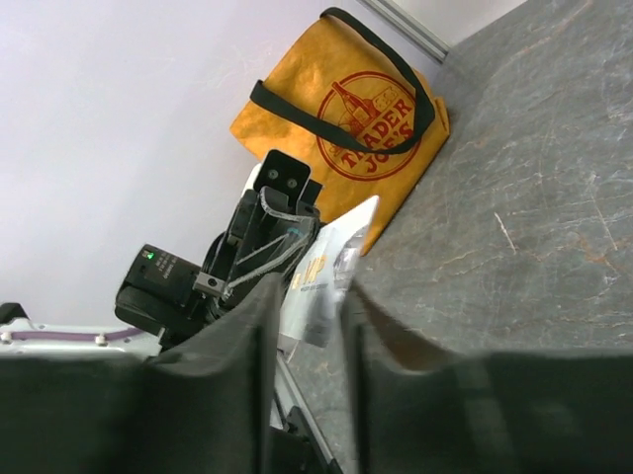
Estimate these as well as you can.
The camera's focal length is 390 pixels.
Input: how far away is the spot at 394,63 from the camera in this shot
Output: 548 millimetres
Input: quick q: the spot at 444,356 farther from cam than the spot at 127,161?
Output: no
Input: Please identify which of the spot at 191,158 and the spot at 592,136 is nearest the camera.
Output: the spot at 592,136
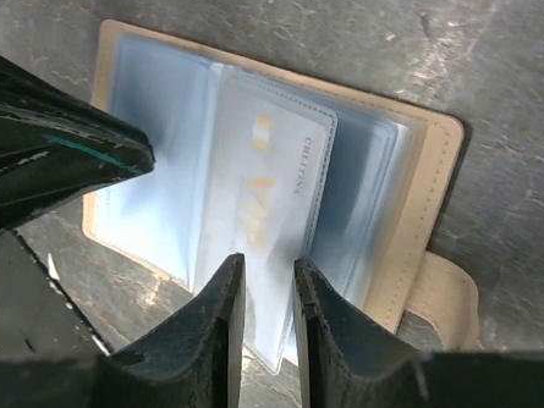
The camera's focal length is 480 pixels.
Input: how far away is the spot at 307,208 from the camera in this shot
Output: 153 millimetres
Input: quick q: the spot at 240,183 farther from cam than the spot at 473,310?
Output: yes
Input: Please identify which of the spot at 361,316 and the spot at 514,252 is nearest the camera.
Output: the spot at 361,316
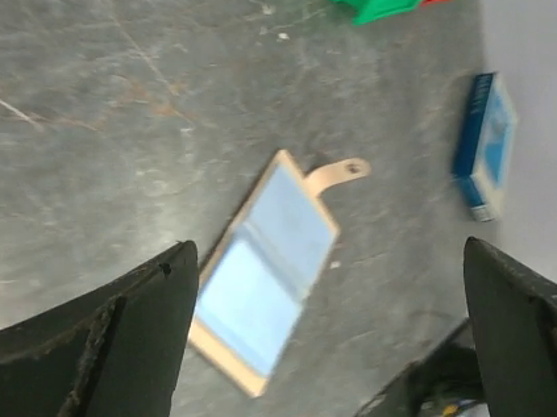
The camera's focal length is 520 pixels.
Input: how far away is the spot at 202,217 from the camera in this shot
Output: 353 millimetres
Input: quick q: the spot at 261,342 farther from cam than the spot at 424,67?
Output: no
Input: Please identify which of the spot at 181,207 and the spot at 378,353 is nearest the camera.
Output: the spot at 181,207
